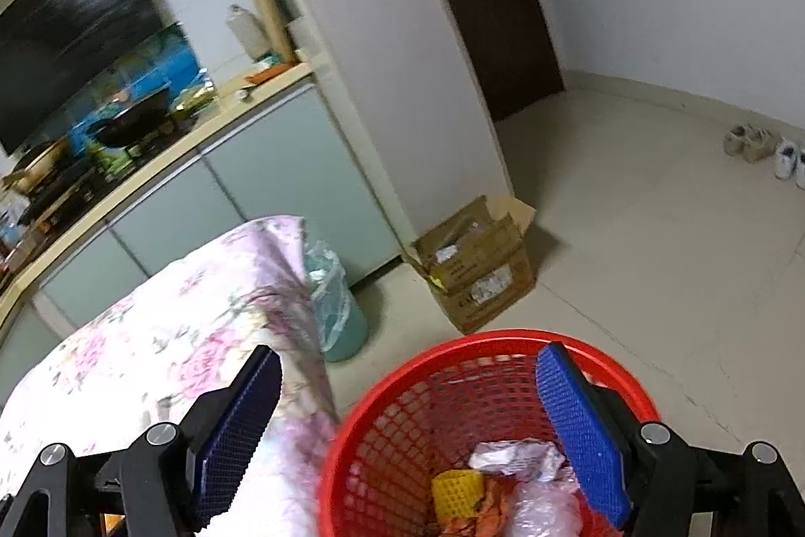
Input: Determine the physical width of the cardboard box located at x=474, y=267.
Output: About 0.312 meters.
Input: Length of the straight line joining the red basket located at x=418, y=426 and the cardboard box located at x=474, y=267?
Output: About 0.766 meters.
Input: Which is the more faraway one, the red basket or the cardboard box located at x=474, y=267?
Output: The cardboard box.
